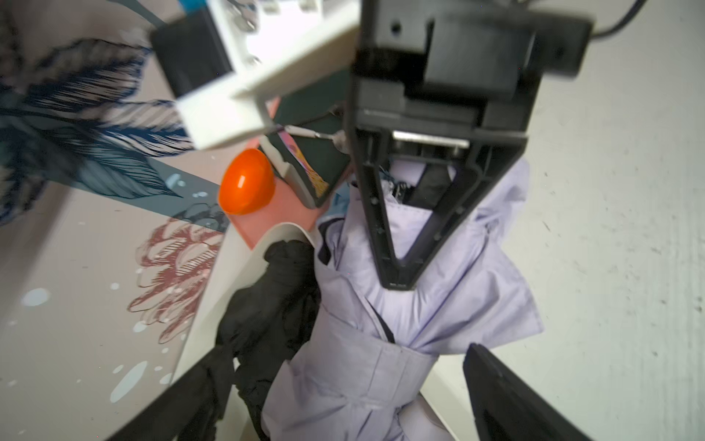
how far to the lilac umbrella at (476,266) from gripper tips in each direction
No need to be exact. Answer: Right by 6 centimetres, up by 2 centimetres, forward by 3 centimetres
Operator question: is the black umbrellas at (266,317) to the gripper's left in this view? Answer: Yes
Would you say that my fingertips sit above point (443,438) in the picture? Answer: Yes
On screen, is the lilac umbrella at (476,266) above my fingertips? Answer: Yes
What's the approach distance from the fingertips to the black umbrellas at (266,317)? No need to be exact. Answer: 16 centimetres
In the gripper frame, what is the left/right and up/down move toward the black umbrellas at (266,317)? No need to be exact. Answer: Left by 10 centimetres, down by 16 centimetres
